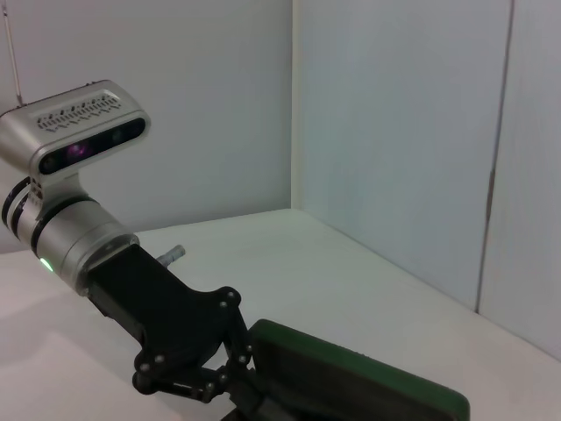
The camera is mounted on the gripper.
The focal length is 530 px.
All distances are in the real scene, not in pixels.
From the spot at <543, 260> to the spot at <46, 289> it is 0.51 m.
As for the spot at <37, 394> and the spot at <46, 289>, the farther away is the spot at <46, 289>.
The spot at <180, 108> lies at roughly 0.74 m from the camera.
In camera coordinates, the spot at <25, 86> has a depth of 0.65 m.
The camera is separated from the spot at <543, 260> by 0.47 m.
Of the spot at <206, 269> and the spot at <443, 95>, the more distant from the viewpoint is the spot at <206, 269>.
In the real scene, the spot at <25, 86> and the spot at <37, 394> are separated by 0.39 m, point to point.
